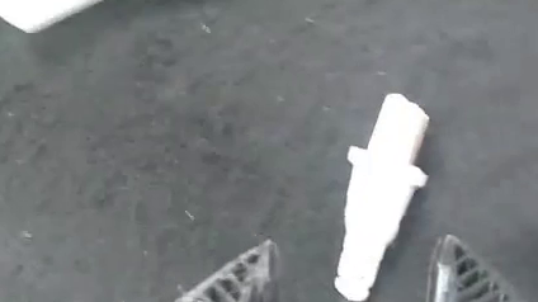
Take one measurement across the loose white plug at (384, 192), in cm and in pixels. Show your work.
True span ≈ 5.1 cm
Edges: (376, 277), (394, 93)
Apparent span = sqrt((394 - 376)^2 + (277 - 93)^2) = 185 px
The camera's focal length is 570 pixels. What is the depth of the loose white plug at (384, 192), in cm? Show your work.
Depth = focal length * true span / apparent span = 570 * 5.1 / 185 = 15.7 cm
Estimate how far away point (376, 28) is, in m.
0.17
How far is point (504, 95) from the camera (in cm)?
16.0
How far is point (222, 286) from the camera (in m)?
0.11
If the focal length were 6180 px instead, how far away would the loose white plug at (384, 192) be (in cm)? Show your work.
Depth = focal length * true span / apparent span = 6180 * 5.1 / 185 = 170.4 cm
